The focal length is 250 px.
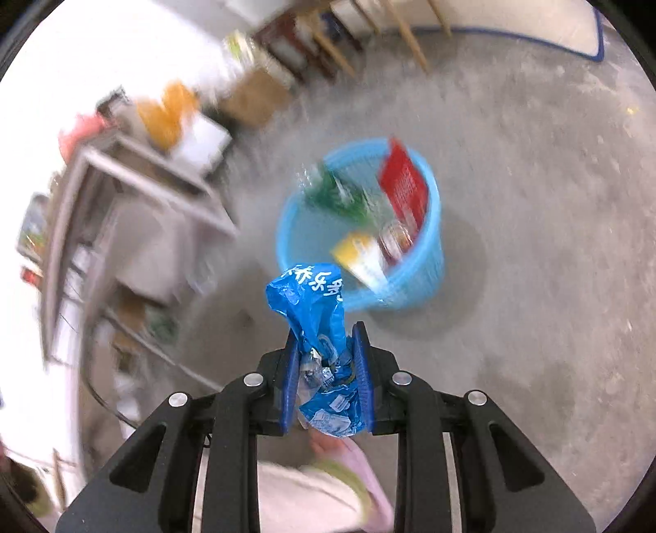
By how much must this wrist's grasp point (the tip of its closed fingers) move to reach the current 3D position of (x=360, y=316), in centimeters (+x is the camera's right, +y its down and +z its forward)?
(7.6, 6.0, 40.5)

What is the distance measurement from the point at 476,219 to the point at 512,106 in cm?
38.4

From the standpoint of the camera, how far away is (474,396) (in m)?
0.063

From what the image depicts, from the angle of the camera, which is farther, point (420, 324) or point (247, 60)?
point (247, 60)

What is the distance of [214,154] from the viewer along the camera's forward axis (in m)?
1.335

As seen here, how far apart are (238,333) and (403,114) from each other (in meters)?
0.868

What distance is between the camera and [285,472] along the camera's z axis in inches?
12.88

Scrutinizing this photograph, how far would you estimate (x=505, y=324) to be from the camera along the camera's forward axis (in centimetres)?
35.0

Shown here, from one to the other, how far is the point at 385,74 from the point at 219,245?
39.96 inches

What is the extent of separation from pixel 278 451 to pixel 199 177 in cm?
148.9

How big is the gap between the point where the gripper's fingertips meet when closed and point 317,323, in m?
0.020

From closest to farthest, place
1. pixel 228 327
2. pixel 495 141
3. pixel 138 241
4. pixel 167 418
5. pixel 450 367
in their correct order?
pixel 167 418
pixel 450 367
pixel 495 141
pixel 228 327
pixel 138 241

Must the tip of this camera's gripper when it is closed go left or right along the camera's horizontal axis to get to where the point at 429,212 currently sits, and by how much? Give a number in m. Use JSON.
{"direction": "right", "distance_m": 0.122}

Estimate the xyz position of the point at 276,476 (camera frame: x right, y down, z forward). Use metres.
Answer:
(-0.080, 0.339, 0.309)

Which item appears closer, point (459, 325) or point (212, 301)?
point (459, 325)

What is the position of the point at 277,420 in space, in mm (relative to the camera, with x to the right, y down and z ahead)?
(-14, 44, 64)

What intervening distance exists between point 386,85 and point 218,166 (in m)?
1.132

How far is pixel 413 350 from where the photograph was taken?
0.441 metres

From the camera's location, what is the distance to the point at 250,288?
31.72 inches

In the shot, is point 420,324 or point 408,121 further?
point 408,121

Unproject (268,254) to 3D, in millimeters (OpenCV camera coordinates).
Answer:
(-180, -54, 800)

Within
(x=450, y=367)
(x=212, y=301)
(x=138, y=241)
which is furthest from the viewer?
(x=138, y=241)

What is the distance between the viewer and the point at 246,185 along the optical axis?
3.547 feet

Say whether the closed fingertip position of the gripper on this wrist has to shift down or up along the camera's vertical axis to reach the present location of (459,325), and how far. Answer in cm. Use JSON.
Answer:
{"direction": "down", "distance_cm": 6.2}

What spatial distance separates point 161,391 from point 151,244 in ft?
2.694

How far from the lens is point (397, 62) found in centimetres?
74.6

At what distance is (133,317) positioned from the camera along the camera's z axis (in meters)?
1.043
